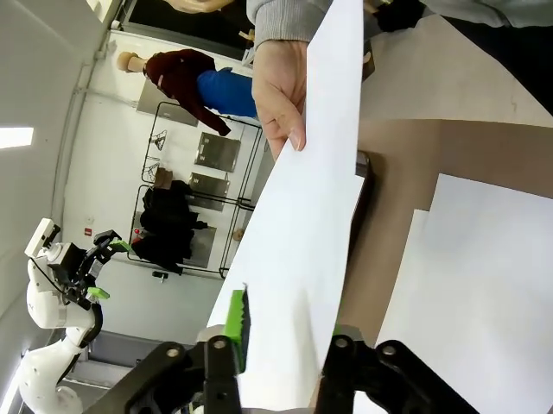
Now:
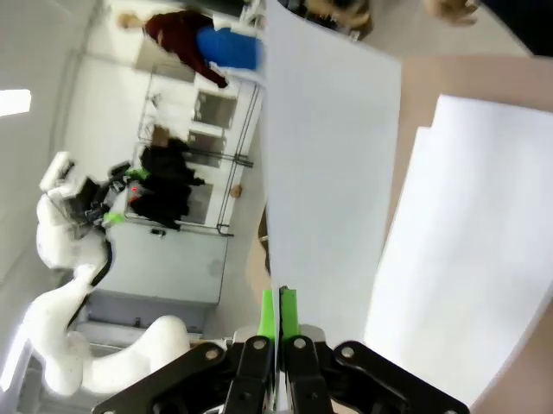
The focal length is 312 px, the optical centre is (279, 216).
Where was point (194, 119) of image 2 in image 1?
[198, 162]
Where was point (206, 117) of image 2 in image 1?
[210, 160]
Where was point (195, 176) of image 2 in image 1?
[198, 219]
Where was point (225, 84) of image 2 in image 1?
[226, 130]
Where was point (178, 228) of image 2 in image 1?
[180, 272]
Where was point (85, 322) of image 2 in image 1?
[85, 360]
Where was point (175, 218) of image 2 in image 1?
[178, 261]
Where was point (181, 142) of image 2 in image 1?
[185, 185]
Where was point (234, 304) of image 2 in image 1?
hidden
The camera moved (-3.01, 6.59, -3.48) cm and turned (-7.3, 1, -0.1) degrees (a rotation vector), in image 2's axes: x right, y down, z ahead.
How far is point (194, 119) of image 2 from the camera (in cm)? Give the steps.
Same point in image 1: (198, 162)
Lens distortion: too large to triangulate
Depth by eye ≈ 378.3 cm
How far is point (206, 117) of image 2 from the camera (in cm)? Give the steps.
Same point in image 1: (210, 160)
Lens distortion: small
Corrected for the turn = (210, 160) rotated by (7.3, -1, 0.1) degrees = (202, 117)
Disparity in x = 202 - 206 = -4 px, too small to triangulate
Depth by eye ≈ 382.2 cm
